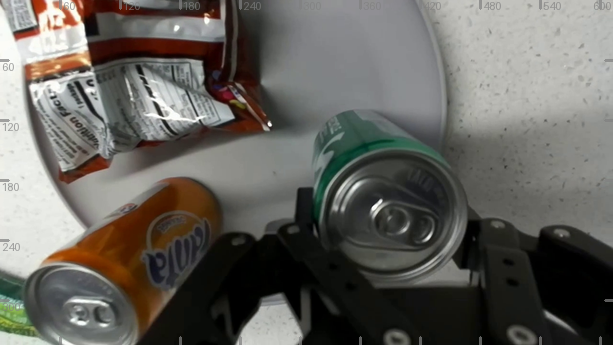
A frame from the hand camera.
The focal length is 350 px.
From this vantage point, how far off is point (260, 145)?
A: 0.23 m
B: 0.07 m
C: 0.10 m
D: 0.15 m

A

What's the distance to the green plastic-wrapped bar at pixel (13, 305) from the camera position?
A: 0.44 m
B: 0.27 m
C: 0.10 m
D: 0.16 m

B

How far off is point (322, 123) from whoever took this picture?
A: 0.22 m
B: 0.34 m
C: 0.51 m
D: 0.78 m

A

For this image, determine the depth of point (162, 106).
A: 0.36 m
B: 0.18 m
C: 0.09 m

B

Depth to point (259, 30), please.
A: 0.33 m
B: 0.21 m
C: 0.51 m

B

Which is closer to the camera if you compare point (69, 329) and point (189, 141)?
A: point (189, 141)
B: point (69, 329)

B

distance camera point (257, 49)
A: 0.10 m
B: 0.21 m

B

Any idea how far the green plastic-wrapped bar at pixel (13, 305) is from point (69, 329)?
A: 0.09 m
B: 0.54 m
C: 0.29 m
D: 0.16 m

D

